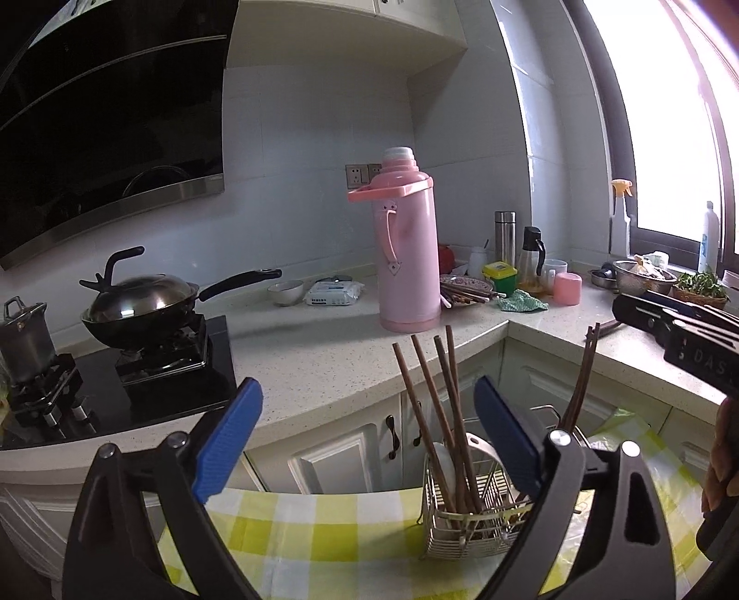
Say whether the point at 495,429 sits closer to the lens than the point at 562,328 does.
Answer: Yes
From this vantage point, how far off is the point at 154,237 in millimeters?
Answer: It's roughly 677 mm from the lens.
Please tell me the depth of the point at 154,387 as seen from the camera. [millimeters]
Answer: Its depth is about 424 mm.
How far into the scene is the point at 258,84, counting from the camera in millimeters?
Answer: Around 688 mm.
